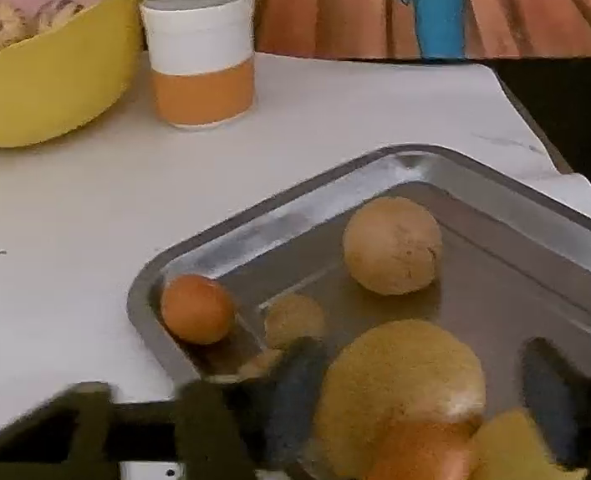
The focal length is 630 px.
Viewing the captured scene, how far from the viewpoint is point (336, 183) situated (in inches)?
13.55

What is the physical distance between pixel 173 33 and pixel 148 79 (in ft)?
0.461

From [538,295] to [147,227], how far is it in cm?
21.7

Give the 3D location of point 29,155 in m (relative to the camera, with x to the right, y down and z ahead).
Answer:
(-0.204, -0.059, 0.437)

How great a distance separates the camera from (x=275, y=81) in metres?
0.520

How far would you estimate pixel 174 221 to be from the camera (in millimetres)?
357

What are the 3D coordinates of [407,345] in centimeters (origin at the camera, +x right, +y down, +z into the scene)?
(3.5, 3.4, 19.6)

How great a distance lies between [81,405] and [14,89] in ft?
1.163

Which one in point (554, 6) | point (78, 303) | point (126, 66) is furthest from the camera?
point (554, 6)

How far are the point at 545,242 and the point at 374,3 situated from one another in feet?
1.804

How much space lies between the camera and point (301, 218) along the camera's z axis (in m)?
0.334

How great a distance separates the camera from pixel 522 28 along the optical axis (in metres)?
0.764

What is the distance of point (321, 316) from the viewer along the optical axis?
0.256m

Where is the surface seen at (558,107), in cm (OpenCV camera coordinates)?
(38.5, -19.5, 83.7)

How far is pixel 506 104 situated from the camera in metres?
0.463

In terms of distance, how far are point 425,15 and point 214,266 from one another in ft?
1.903

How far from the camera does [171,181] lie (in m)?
0.394

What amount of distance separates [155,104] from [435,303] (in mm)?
281

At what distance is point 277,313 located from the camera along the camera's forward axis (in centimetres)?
25.5

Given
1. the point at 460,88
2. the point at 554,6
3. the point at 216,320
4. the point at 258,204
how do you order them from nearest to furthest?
1. the point at 216,320
2. the point at 258,204
3. the point at 460,88
4. the point at 554,6

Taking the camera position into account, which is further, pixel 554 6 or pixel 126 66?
pixel 554 6
